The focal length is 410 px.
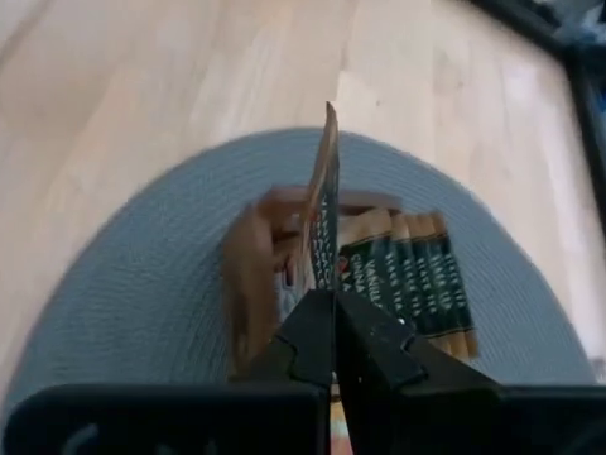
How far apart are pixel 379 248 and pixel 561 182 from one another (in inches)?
12.46

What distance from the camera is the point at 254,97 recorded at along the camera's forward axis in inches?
10.72

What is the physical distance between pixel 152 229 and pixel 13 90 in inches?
3.90

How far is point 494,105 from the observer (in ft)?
1.318

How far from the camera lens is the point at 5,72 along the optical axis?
0.206 meters

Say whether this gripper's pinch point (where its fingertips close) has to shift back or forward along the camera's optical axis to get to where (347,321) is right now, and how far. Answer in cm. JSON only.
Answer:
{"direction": "back", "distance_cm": 2.3}

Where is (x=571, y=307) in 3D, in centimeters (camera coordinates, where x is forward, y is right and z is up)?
(33.1, 21.3, -6.4)

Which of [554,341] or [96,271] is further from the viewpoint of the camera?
[554,341]

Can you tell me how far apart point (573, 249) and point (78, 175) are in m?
0.386

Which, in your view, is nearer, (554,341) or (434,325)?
(434,325)

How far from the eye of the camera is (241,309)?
18.5 cm

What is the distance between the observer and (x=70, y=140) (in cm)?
20.7

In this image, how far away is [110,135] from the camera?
0.714 feet

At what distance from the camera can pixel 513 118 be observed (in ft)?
1.340

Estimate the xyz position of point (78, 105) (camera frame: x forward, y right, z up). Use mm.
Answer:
(216, -119, 65)

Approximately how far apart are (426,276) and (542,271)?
0.696ft

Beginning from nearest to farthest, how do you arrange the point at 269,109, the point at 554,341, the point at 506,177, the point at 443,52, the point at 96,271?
1. the point at 96,271
2. the point at 269,109
3. the point at 554,341
4. the point at 506,177
5. the point at 443,52

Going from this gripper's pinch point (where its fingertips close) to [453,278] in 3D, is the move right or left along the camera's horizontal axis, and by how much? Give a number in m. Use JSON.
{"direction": "right", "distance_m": 0.056}

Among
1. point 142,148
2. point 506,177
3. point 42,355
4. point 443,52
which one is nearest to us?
point 42,355

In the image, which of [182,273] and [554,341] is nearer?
[182,273]

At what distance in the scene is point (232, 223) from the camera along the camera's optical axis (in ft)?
0.750

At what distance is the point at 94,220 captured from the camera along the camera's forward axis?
0.197 meters

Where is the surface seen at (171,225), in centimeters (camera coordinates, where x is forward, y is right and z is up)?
(21.3, -6.8, 0.1)

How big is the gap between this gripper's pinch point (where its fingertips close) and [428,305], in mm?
75

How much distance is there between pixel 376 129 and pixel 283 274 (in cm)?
18.3

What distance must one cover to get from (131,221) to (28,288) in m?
0.053

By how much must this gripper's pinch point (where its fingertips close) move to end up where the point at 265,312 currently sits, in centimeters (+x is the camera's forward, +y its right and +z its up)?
(5.8, -2.3, -1.6)
